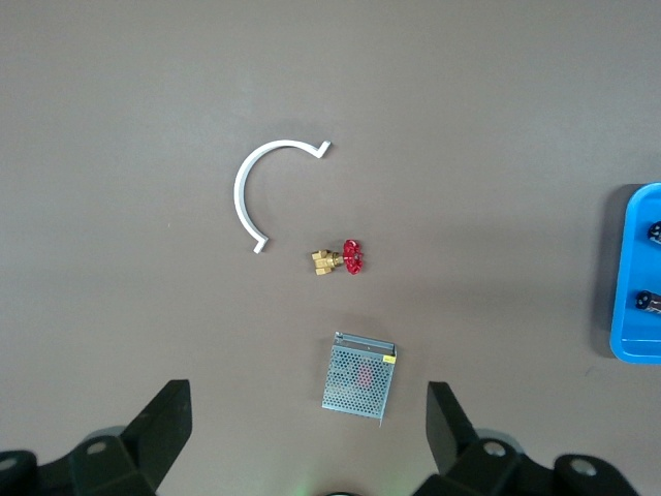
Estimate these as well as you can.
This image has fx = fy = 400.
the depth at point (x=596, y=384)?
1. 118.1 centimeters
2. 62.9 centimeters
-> 2
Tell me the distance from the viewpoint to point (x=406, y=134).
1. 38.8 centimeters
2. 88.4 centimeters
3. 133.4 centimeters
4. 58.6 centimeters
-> 4
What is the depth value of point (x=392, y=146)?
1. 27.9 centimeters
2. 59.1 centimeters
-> 2
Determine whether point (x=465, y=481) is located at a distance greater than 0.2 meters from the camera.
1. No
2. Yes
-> 1
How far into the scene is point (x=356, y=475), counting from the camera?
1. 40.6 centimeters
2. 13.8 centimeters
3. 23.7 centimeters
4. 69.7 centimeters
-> 4
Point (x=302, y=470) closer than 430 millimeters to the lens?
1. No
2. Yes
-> 1
